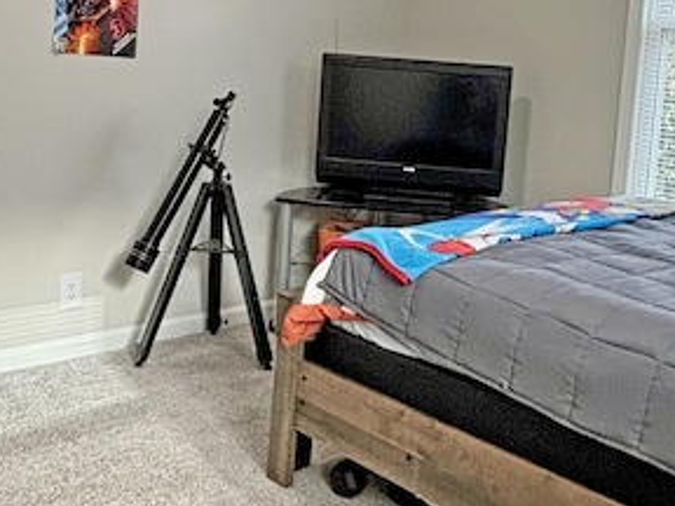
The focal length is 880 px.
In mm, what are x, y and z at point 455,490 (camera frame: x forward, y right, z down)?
(2031, 270, 527)

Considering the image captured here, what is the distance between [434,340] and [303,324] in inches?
17.2

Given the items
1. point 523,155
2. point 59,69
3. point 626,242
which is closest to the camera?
point 626,242

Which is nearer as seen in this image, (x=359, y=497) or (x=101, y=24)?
(x=359, y=497)

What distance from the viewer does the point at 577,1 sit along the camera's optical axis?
11.8ft

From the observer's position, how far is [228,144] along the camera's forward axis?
372cm

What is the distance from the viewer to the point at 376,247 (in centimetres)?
213

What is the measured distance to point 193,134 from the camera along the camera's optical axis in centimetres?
358

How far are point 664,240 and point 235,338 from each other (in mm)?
1864

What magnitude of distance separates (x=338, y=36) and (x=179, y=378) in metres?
1.72

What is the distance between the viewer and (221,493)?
2459 mm

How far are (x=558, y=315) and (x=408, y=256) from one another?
44 cm

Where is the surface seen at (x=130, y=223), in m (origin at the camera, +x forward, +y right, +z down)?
(3.50, -0.80, -0.12)

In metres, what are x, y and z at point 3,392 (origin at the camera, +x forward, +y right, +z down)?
(3.10, -1.11, 0.45)

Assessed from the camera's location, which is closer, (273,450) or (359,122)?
(273,450)

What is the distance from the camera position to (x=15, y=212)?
318 cm

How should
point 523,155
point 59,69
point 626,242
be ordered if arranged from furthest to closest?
point 523,155 → point 59,69 → point 626,242

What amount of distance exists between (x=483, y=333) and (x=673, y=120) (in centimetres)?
197

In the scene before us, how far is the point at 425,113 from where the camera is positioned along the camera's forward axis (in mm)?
3649

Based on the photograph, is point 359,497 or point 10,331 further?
point 10,331

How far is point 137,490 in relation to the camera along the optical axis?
8.09 feet

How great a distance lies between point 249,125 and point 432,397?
2.01 metres

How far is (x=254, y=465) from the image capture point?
2615mm
